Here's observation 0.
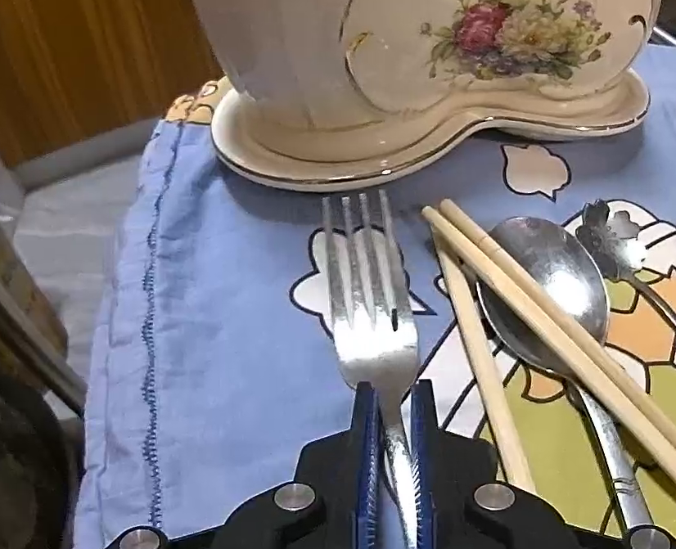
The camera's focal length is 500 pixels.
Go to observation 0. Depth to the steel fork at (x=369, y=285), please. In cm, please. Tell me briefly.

Around 15.3 centimeters.

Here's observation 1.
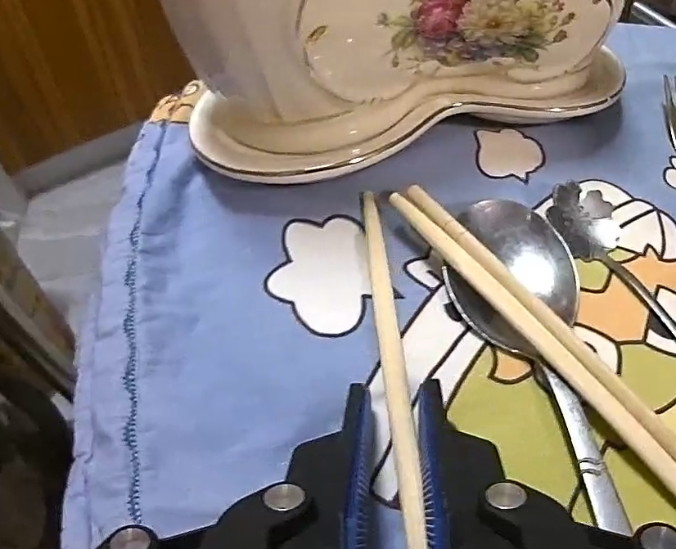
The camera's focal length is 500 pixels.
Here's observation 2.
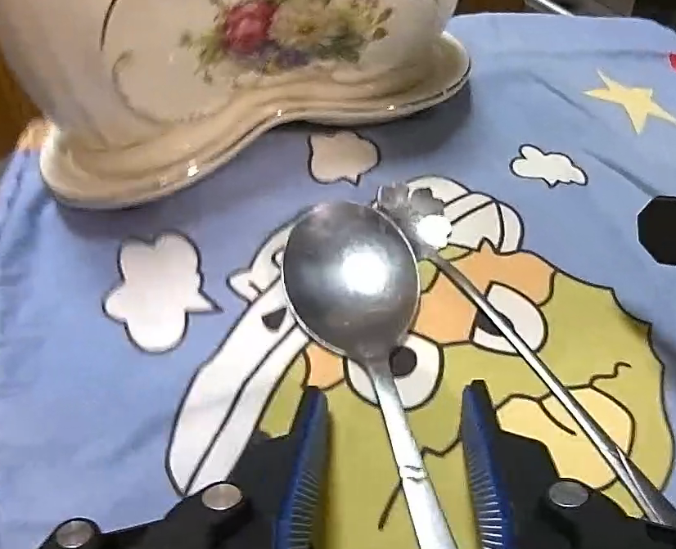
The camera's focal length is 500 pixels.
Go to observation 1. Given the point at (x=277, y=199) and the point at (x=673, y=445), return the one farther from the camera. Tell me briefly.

The point at (x=277, y=199) is deeper.

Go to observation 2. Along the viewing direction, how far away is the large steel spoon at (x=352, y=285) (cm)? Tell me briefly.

I'd estimate 14.4 centimeters.

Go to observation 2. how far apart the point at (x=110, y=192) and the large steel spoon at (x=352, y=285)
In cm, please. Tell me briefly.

About 8.8 centimeters.

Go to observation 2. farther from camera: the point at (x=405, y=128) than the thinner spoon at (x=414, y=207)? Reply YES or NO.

YES.

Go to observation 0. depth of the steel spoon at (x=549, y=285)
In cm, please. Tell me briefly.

13.8 centimeters from the camera.

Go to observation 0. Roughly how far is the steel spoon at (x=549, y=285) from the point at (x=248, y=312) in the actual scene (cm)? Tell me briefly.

They're about 9.0 centimeters apart.

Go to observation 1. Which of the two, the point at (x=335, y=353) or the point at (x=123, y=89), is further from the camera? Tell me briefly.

The point at (x=123, y=89) lies farther out.

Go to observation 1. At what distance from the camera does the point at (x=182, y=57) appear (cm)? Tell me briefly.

About 96.9 centimeters from the camera.

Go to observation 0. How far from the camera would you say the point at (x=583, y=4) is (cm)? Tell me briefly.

The depth is 12.8 centimeters.

